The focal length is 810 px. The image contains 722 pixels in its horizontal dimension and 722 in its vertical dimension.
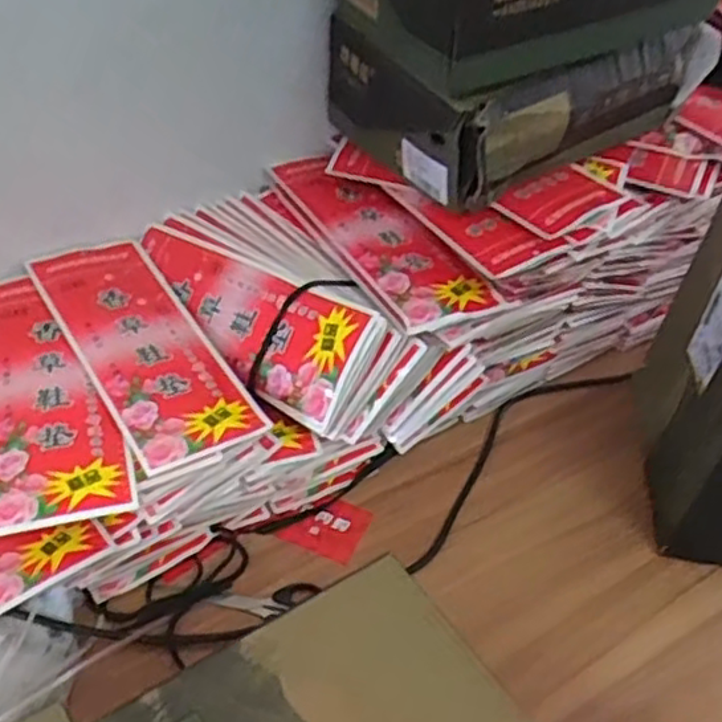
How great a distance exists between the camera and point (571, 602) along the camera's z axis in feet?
2.49

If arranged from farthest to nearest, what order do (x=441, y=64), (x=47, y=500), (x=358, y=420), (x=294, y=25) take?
(x=294, y=25)
(x=358, y=420)
(x=441, y=64)
(x=47, y=500)

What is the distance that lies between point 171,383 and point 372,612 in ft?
0.94

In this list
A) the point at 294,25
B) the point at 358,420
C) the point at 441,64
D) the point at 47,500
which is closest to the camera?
the point at 47,500

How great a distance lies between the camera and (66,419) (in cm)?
69.5

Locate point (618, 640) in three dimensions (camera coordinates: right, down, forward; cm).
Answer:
(23.6, 25.8, 72.6)

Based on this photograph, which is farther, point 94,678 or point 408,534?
point 408,534

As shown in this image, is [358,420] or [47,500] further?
[358,420]

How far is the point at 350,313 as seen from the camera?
75.1cm

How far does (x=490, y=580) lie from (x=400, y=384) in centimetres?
21.0

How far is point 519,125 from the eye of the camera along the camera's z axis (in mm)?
756

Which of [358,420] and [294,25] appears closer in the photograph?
[358,420]

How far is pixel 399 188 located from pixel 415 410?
230 mm

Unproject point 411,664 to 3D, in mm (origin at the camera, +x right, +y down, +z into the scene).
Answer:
(35, 212, 547)

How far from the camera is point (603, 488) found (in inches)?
33.69

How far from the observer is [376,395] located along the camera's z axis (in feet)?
2.60

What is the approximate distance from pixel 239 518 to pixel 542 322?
37.9cm

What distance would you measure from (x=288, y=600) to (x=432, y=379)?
257mm

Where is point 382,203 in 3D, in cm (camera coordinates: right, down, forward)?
(2.2, -16.3, 88.0)

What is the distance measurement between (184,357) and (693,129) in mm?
612

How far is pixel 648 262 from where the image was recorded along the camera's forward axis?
92.2cm

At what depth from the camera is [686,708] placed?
2.232ft

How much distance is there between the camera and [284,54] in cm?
94.6
